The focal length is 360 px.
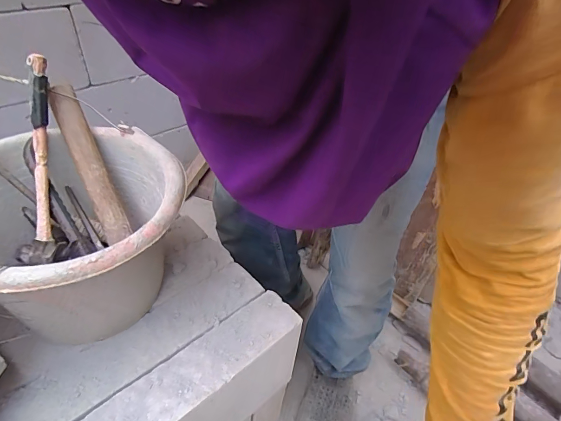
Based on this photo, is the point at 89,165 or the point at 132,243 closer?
the point at 132,243

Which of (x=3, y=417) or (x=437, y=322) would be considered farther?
(x=3, y=417)

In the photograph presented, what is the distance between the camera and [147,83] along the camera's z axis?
1124 millimetres

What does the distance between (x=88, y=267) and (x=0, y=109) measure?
0.88 metres

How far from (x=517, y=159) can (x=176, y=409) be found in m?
0.43

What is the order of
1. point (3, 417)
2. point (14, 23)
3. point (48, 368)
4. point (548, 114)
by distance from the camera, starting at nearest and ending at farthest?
point (548, 114)
point (3, 417)
point (48, 368)
point (14, 23)

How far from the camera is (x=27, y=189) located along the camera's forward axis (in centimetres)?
47.7

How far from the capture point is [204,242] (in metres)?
0.62

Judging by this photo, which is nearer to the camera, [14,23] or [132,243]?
[132,243]

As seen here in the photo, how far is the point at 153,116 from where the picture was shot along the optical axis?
1.16 m

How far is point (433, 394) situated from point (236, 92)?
36.5cm

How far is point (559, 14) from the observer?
0.16 meters

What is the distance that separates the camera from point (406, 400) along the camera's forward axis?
2.742 feet

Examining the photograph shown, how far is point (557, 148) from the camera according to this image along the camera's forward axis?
7.71 inches

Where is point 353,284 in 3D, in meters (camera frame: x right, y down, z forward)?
(0.109, 0.109, 0.536)

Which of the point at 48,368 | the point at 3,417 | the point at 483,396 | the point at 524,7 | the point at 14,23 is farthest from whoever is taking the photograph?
the point at 14,23

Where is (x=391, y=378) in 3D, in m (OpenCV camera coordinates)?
(0.269, 0.406, 0.872)

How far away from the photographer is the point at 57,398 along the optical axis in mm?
425

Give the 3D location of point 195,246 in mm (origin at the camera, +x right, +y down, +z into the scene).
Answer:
(-144, 60, 612)

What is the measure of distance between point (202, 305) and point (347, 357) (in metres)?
0.32

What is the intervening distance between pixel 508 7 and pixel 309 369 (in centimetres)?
84.5

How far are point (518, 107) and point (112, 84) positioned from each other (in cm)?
107.5

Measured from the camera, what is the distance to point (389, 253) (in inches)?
20.44
